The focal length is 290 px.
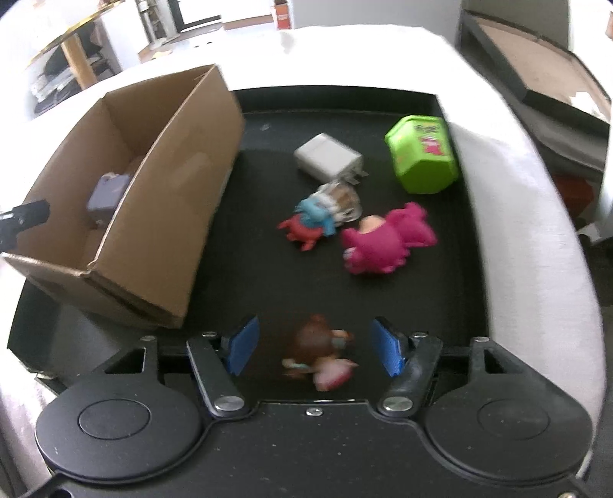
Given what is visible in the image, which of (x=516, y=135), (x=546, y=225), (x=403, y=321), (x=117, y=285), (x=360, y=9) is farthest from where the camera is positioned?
(x=360, y=9)

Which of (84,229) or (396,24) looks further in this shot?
(396,24)

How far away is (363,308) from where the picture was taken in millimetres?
183

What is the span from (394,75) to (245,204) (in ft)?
0.993

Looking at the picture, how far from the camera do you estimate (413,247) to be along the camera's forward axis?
203 mm

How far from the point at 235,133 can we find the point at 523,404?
0.268m

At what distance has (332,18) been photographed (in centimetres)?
112.0

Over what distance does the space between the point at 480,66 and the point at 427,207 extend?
50.0cm

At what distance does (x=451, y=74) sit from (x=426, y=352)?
1.456 ft

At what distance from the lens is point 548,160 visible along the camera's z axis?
1.022ft

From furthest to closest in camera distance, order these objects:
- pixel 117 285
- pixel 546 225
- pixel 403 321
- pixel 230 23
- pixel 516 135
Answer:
pixel 230 23
pixel 516 135
pixel 546 225
pixel 403 321
pixel 117 285

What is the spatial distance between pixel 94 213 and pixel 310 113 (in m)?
0.247

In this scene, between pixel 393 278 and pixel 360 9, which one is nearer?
pixel 393 278

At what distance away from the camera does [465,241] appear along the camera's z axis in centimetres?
19.0

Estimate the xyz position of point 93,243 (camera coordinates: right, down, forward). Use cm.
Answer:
(-21.5, -0.8, 21.8)

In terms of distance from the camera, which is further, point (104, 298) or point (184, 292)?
point (184, 292)

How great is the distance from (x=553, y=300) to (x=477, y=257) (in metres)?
0.092

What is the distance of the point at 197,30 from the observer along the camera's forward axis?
2140 millimetres

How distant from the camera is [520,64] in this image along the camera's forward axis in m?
0.356

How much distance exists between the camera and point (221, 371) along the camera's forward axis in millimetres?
69

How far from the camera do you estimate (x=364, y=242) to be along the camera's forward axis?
0.586 ft

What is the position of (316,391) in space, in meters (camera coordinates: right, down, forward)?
(0.002, 0.085, 0.159)

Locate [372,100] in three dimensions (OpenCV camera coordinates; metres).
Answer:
(0.065, -0.165, 0.276)
